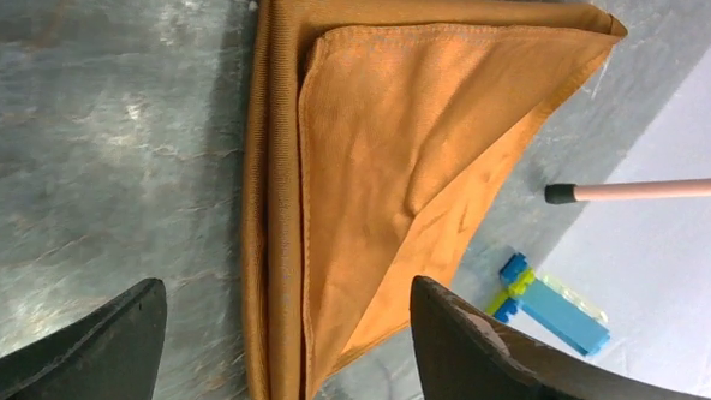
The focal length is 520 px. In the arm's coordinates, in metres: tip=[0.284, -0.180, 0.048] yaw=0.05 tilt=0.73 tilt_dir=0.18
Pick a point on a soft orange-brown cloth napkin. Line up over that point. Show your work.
Soft orange-brown cloth napkin: pixel (408, 83)
Going straight down, the gripper lands at: (203, 214)
Gap right in the picture ~ 0.088 m
Gap up in the picture ~ 0.019 m
Picture right, in the arm's axes = (cos(yaw), sin(yaw)) = (cos(0.05), sin(0.05)) = (0.999, 0.050)
Picture up, in the arm's axes = (-sin(yaw), cos(yaw)) = (-0.050, 0.999)
Move = gap right * picture right + gap up * picture up = 0.088 * (0.999, 0.050) + 0.019 * (-0.050, 0.999) = (0.087, 0.023) m
New position = tip + move = (0.284, -0.180) + (0.087, 0.023) = (0.371, -0.157) m
Distance to move = sqrt(0.087**2 + 0.023**2) = 0.090 m
Lined up before the move (within 0.02 m)? 0.090 >= 0.02, so no
